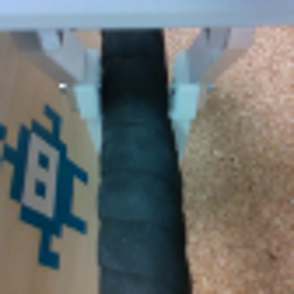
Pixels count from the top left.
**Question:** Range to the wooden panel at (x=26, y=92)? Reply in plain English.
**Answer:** Approximately 198 mm.

